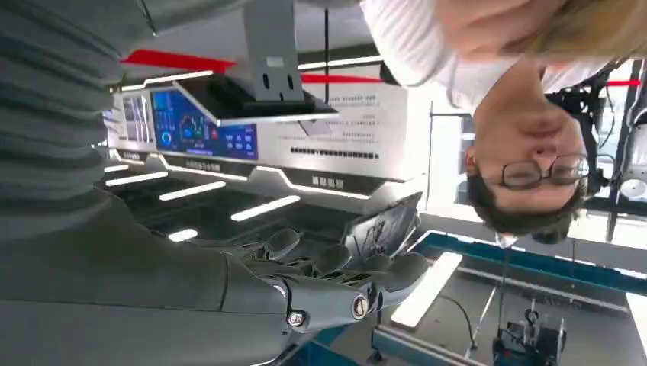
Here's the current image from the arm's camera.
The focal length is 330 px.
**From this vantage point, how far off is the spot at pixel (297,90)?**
Depth: 113.0 cm.

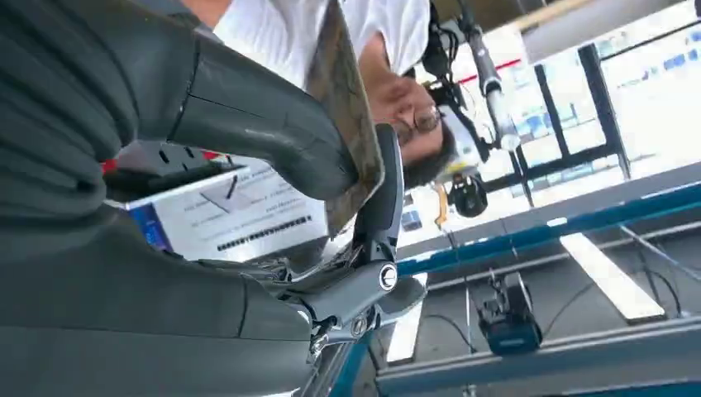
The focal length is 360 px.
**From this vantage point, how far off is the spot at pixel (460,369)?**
Depth: 206.4 cm.

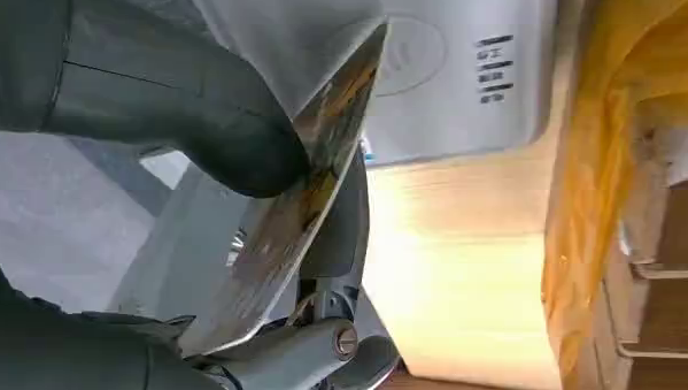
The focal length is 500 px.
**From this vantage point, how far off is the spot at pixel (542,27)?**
Depth: 13.2 cm.

